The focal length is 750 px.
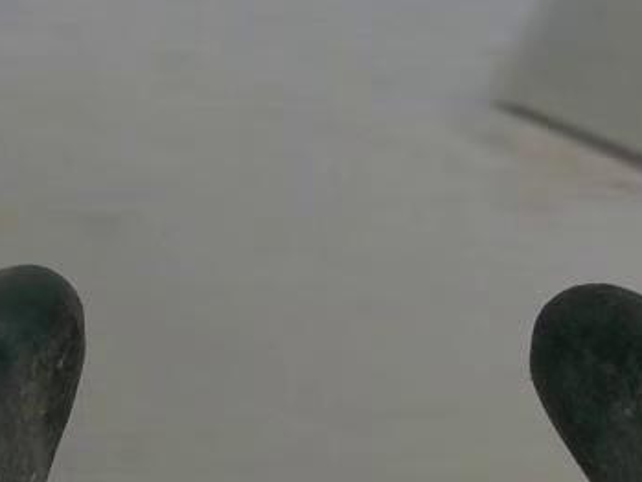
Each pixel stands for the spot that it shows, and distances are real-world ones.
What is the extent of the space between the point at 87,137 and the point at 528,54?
25.5cm

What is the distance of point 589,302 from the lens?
0.098 metres

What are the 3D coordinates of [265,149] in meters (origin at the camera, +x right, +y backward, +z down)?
(-0.033, -0.437, -0.053)

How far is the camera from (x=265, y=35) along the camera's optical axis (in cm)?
41.1

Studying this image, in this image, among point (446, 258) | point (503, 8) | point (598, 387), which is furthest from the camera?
point (446, 258)

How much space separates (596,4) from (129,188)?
0.913 ft

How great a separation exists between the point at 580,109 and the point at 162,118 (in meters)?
0.232

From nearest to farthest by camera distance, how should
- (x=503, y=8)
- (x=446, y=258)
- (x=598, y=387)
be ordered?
(x=598, y=387), (x=503, y=8), (x=446, y=258)

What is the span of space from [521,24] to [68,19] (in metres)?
0.247

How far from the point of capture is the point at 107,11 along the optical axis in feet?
1.347

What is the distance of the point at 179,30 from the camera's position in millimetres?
412

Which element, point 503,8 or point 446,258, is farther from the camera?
point 446,258

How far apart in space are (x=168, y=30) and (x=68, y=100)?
0.247ft

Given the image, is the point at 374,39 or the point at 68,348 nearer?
the point at 68,348

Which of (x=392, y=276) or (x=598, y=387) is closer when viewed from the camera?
(x=598, y=387)

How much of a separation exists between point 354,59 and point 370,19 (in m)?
0.023

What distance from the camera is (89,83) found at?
0.428m

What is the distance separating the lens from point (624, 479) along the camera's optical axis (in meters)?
0.085

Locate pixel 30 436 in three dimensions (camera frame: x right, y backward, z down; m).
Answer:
(-0.032, -0.079, 0.021)

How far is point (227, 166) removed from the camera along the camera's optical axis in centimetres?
44.3

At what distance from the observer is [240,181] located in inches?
17.57

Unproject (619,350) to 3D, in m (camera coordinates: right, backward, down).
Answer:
(0.034, -0.087, 0.012)

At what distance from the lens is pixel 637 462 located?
83 mm
